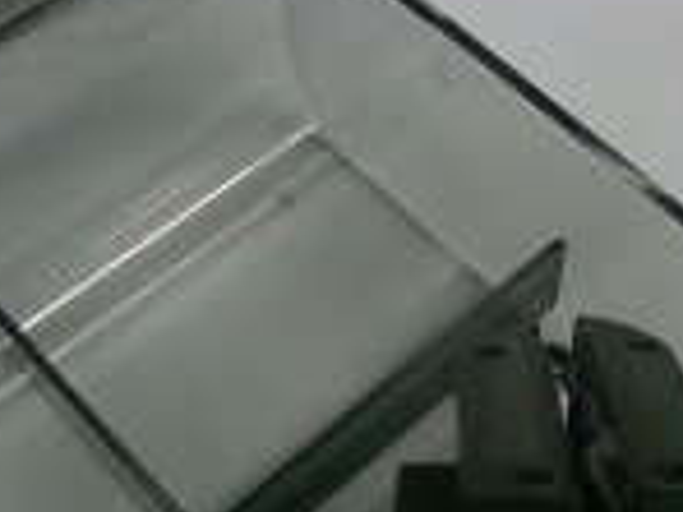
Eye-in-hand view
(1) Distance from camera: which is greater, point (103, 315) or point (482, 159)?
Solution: Of point (103, 315) and point (482, 159), the more remote from the camera is point (103, 315).
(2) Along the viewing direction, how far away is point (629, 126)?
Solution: Seen from the camera, point (629, 126) lies at a depth of 17.3 centimetres.
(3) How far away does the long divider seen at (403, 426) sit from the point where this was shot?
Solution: Seen from the camera, the long divider seen at (403, 426) lies at a depth of 14.1 centimetres.
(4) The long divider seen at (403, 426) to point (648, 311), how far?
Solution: The estimated distance from point (648, 311) to the long divider seen at (403, 426) is 3.9 centimetres.
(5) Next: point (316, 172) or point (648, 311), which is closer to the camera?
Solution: Between point (316, 172) and point (648, 311), the one more in the foreground is point (648, 311).
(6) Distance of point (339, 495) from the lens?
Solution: From where the picture was taken, point (339, 495) is about 13.7 centimetres away.
